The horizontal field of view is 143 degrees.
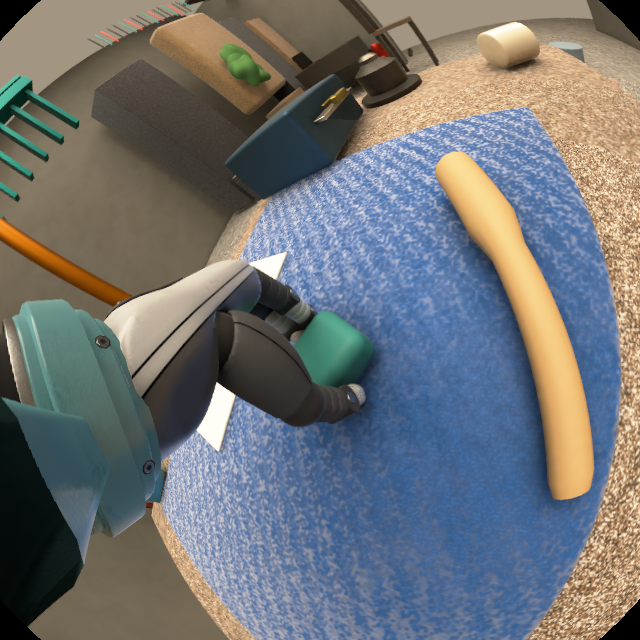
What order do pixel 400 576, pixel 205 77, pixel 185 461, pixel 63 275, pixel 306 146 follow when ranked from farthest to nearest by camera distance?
pixel 205 77, pixel 63 275, pixel 306 146, pixel 185 461, pixel 400 576

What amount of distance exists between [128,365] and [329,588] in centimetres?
18.7

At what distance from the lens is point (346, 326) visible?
0.527ft

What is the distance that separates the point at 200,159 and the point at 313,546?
2.140 metres

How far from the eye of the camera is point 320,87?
1.007 ft

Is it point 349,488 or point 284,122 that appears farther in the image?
point 284,122

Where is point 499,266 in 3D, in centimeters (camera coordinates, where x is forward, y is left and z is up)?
(11.3, -9.7, 2.9)

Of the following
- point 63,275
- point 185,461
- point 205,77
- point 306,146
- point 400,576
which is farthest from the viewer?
point 205,77

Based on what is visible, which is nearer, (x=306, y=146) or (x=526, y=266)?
(x=526, y=266)

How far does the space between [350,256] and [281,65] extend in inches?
116.30

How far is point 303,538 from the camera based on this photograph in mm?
136

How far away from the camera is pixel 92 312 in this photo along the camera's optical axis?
1391 mm

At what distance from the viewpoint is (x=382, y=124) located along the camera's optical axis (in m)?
0.335

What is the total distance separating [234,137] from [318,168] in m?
2.020

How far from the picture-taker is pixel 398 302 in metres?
0.173

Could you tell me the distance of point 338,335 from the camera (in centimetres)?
15.7

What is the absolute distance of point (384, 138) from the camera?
12.18 inches

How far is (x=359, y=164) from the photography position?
28.9cm

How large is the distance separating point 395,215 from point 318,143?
198mm

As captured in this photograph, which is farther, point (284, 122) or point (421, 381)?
point (284, 122)

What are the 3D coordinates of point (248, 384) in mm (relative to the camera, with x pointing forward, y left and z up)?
(84, 25, -22)

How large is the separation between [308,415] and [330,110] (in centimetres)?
40.2

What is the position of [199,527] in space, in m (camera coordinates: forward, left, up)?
(0.204, 0.140, -0.241)
